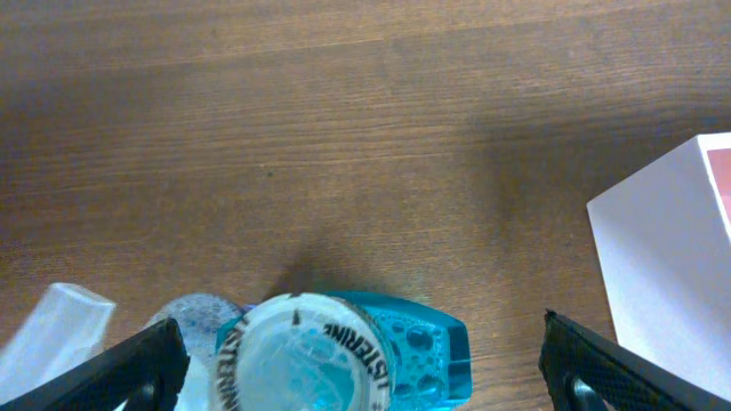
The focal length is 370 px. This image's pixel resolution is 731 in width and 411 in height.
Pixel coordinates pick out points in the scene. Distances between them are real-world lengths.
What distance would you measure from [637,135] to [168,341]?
296 mm

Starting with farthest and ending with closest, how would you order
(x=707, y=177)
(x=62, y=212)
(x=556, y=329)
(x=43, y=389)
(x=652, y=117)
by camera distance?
(x=62, y=212) > (x=652, y=117) > (x=707, y=177) > (x=556, y=329) > (x=43, y=389)

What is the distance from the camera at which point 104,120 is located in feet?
0.981

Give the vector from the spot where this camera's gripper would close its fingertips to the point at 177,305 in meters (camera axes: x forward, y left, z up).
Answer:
(0.052, 0.074, -0.006)

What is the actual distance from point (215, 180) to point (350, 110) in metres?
0.113

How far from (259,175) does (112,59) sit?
0.183 meters

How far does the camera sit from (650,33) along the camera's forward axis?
27.4 cm

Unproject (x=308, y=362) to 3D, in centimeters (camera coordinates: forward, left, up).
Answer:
(6.4, 1.0, -2.7)

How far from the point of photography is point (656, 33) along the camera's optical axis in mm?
274

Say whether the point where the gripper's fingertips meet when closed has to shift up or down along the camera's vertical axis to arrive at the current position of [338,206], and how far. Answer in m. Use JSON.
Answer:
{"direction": "up", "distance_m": 0.034}

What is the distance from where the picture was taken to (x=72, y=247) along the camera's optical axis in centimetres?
26.7

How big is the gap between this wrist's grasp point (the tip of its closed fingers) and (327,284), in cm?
14.9

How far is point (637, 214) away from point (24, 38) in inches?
19.64

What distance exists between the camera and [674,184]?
0.524 feet

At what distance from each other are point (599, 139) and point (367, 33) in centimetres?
19.1

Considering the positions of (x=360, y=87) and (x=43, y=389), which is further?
(x=360, y=87)

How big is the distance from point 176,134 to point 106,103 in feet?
0.245

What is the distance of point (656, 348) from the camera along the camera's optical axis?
179mm

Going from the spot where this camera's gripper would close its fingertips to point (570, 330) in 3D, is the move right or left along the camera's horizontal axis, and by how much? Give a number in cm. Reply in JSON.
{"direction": "right", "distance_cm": 4.7}

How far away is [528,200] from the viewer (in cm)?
24.5

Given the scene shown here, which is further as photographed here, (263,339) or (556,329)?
(556,329)

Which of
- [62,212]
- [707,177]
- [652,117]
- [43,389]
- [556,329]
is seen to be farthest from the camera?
[62,212]

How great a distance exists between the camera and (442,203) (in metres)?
0.250

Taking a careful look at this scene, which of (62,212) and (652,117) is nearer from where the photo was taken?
(652,117)

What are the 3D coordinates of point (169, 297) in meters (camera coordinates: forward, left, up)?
(0.249, 0.133, -0.062)

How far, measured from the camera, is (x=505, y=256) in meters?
0.236

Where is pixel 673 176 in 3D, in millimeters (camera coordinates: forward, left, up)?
(160, -134, 13)
